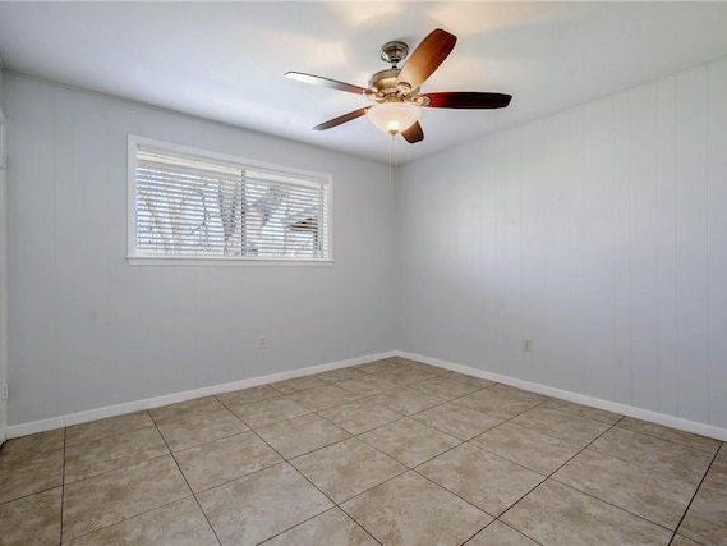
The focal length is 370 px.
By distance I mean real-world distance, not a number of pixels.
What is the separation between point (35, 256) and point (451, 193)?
3769mm

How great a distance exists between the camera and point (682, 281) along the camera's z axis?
264cm

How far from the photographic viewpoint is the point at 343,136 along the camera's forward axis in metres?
3.72

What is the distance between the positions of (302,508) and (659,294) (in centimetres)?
284

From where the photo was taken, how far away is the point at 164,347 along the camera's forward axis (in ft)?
9.99

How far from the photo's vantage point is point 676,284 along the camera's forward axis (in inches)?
105

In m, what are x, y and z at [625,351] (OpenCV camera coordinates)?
(2.05, 0.61, 2.92)

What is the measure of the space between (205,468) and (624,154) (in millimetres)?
3675

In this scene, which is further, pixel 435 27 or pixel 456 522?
pixel 435 27

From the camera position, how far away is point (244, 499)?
1820mm

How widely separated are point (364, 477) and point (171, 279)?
223 centimetres

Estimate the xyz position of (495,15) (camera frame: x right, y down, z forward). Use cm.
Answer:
(71, -139, 200)

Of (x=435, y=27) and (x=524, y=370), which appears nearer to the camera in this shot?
(x=435, y=27)

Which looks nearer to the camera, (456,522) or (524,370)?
(456,522)

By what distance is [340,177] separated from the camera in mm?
4264

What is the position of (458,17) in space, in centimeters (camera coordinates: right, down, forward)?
(51, -139, 200)

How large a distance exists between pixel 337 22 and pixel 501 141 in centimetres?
225

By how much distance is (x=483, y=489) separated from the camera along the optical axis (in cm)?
193

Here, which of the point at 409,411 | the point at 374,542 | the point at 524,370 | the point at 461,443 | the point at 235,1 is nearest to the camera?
the point at 374,542

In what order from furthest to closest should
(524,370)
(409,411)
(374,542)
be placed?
(524,370) → (409,411) → (374,542)

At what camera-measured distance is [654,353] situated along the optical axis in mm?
2776

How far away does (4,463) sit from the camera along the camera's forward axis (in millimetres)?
2094

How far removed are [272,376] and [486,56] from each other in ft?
10.7
